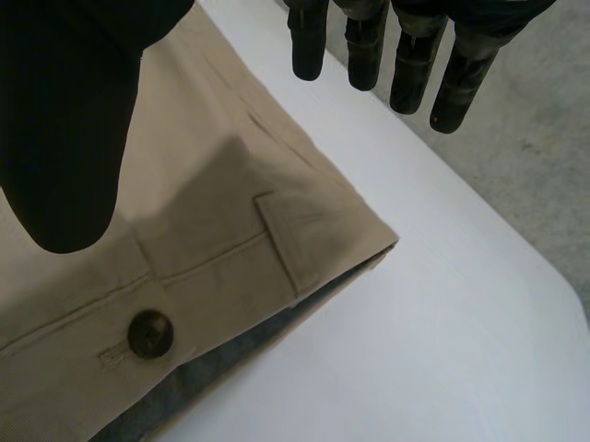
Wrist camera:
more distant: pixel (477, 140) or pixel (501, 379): pixel (477, 140)
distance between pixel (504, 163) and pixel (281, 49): 414 mm
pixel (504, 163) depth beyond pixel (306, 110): 154 mm
